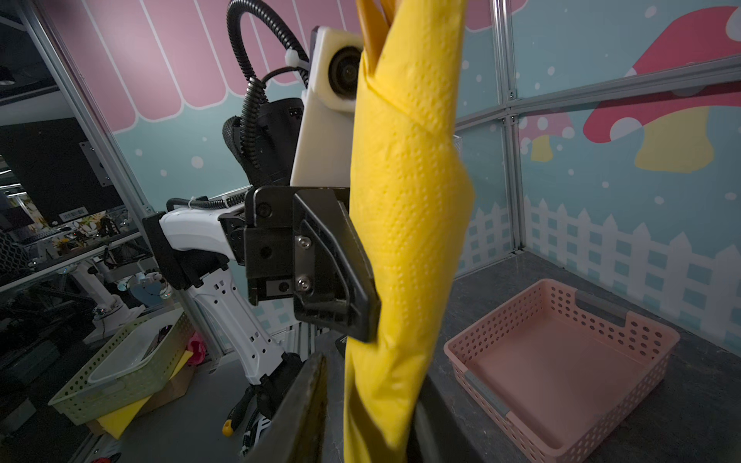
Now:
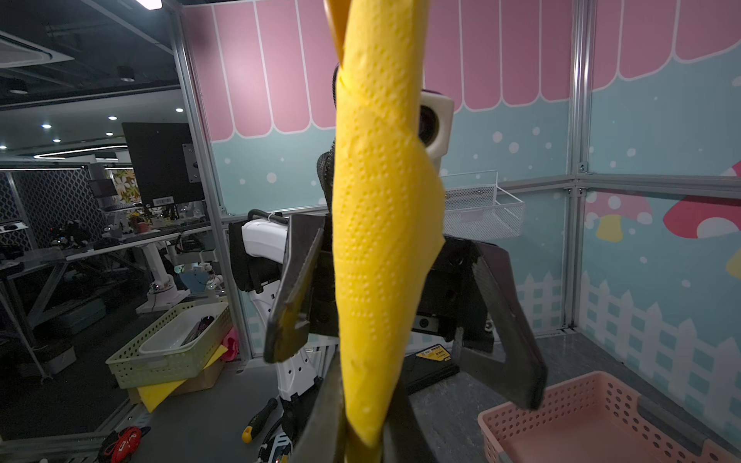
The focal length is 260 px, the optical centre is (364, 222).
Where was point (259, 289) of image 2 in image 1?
[199, 283]
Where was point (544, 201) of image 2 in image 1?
[483, 135]
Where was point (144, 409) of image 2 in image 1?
[111, 438]
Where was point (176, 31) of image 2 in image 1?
[23, 1]
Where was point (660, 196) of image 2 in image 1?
[579, 108]
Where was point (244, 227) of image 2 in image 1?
[162, 220]
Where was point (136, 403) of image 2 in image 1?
[100, 434]
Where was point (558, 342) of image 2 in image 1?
[510, 264]
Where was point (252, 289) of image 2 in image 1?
[190, 285]
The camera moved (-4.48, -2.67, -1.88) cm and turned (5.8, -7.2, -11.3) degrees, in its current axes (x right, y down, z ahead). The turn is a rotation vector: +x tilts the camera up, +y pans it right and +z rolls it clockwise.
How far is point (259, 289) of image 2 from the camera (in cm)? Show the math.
Same point in image 1: (199, 283)
Lens distortion: small
Corrected for the turn = (199, 283) rotated by (-5.8, 7.2, 11.3) degrees = (228, 277)
Shift in x = 228 - 259 = -31 px
Pixels from centre = 228 - 364 = -136 px
Depth = (focal length * move right - pixels from centre * move ahead) / shift = (260 * (-4.48) - (-136) * (-1.88)) / (-31) = (-1164.8 - 255.68) / (-31) = -1420.48 / (-31) = 45.8 cm
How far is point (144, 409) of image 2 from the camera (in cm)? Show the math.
Same point in image 1: (111, 438)
Lens distortion: small, but non-square pixels can throw off triangulation
Depth ≈ 65.7 cm
